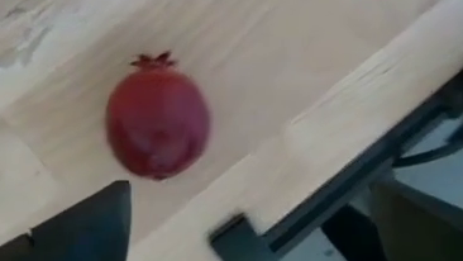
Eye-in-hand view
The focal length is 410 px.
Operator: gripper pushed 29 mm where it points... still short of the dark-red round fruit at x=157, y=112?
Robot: yep
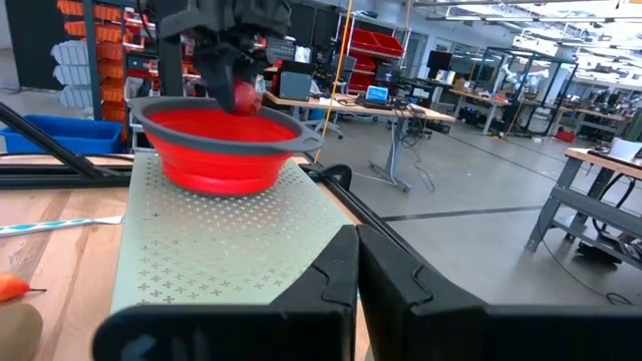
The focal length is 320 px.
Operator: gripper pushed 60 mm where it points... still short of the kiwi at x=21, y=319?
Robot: yep
